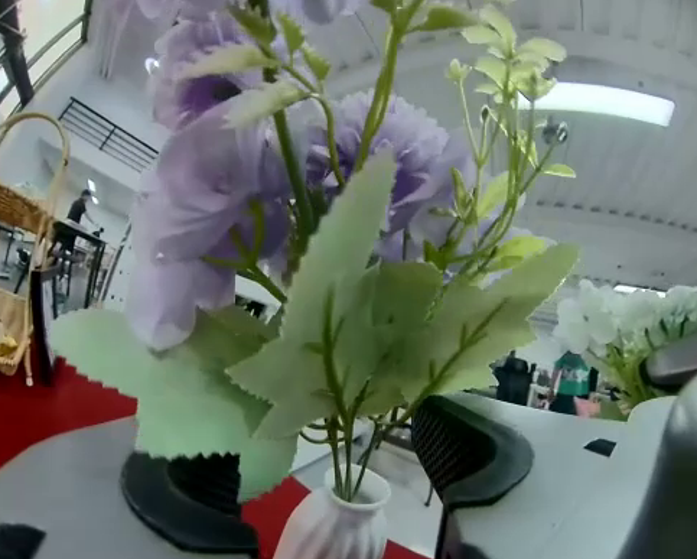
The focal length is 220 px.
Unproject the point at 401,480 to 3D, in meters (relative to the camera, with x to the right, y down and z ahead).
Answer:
(0.421, 1.482, 1.260)

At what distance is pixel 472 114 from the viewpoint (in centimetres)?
150.3

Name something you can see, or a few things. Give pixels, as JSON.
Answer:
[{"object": "white vase", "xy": [325, 553]}]

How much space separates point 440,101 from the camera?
4.895ft

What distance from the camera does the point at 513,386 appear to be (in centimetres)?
204.0

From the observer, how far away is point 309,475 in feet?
3.462

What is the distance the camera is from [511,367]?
85.45 inches

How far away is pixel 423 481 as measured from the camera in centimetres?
127.8

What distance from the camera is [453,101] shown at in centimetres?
145.4

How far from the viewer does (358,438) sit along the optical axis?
175.9cm
